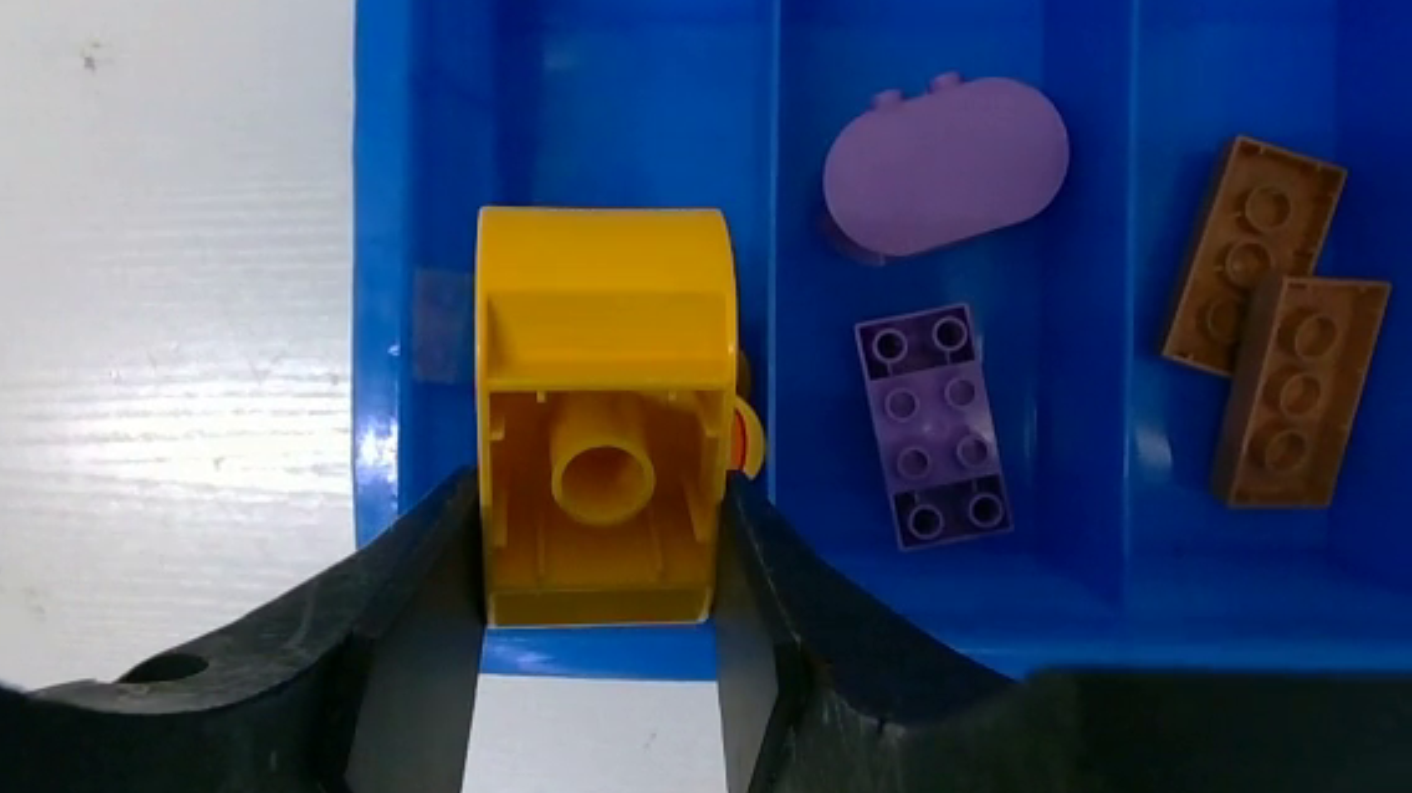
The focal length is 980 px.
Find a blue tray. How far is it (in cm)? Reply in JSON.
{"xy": [389, 152], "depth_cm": 21.3}
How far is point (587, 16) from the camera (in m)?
0.288
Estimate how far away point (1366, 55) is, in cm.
26.3
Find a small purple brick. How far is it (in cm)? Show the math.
Position in the image: (938, 431)
Edge pixels: (912, 314), (954, 539)
Span in the image = √((954 − 912)² + (539 − 314)²) = 229 px
Actual span ≈ 6.2 cm
Distance from the camera = focal length × actual span ÷ span in the image = 980 × 6.2 ÷ 229 = 26.5 cm
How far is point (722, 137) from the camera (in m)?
0.287
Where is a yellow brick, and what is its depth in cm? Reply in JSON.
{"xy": [597, 364], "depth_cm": 12.1}
